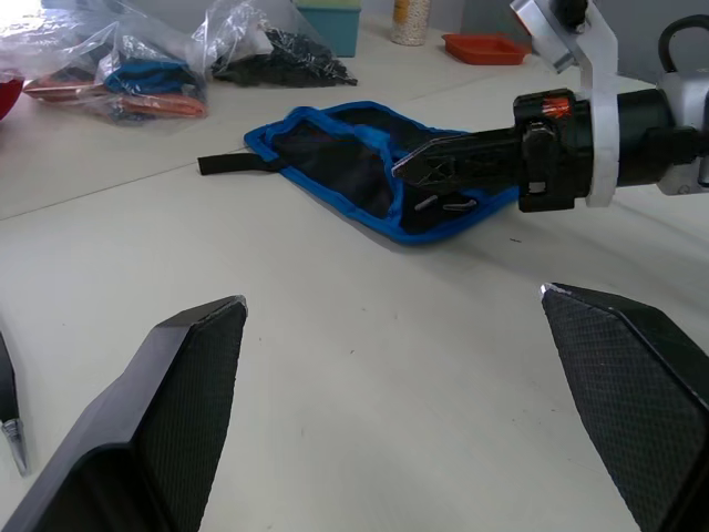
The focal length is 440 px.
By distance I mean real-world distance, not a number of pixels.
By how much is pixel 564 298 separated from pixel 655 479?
0.035 meters

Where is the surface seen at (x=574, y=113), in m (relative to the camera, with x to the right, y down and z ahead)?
(0.105, -0.073, 0.206)

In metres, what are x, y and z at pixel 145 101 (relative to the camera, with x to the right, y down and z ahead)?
(-0.179, -0.141, 0.371)

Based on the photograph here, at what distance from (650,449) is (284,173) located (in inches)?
11.34

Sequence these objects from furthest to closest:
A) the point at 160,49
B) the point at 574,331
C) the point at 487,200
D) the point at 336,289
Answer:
the point at 160,49 → the point at 487,200 → the point at 336,289 → the point at 574,331

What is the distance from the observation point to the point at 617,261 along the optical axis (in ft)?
0.895

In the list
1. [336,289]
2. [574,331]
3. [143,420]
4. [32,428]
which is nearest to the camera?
[143,420]

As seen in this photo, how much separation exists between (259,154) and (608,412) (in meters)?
0.306

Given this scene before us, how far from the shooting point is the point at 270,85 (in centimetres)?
48.0

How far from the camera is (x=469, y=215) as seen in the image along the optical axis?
0.284m

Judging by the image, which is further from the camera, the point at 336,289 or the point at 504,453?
the point at 336,289

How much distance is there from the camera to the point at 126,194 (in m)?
0.284

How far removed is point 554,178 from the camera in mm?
216

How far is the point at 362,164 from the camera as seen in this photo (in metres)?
0.325

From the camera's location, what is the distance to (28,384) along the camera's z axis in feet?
0.554

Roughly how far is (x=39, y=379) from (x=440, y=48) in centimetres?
71.9

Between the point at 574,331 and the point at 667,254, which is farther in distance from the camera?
the point at 667,254

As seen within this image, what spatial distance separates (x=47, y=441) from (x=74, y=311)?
0.064 meters

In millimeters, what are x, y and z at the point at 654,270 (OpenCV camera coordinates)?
(188, 3, 268)

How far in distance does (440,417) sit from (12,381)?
0.169 metres

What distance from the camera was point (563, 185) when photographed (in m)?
0.217

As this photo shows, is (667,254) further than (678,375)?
Yes

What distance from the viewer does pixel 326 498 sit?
0.146 meters
